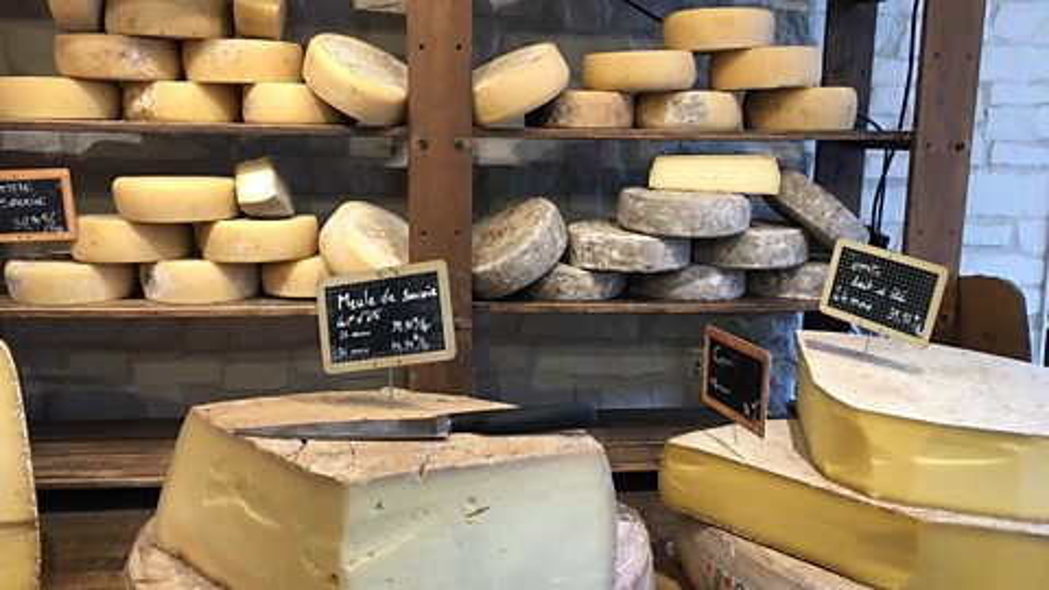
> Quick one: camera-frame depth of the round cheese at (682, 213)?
Around 224.0 centimeters
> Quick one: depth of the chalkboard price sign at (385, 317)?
Around 185.8 centimeters
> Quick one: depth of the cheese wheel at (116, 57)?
Around 220.2 centimeters
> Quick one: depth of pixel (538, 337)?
Around 270.5 centimeters
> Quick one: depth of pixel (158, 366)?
Around 261.7 centimeters
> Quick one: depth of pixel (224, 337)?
Around 262.4 centimeters
